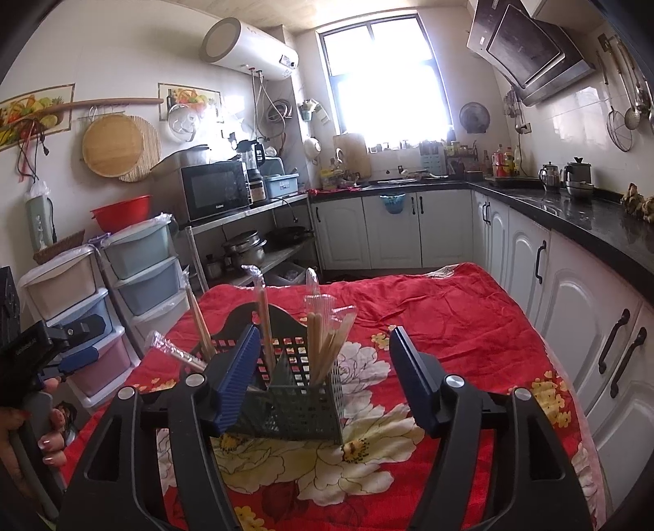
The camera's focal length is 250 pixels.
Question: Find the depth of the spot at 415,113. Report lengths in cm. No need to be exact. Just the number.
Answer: 193

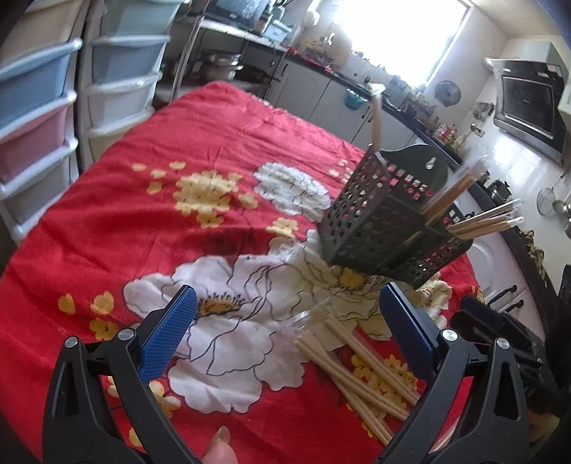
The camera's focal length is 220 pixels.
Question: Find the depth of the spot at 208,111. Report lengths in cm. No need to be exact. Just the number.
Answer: 36

